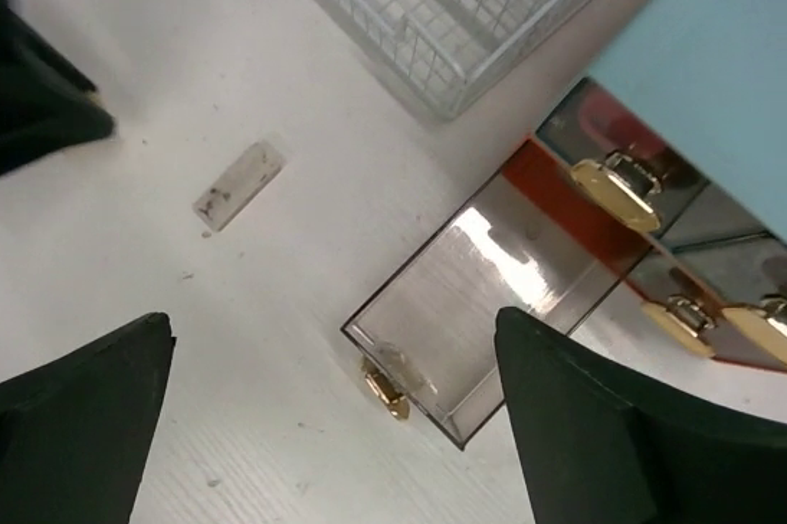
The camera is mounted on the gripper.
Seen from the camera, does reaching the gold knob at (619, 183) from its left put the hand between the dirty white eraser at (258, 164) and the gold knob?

yes

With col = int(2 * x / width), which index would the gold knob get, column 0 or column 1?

column 1

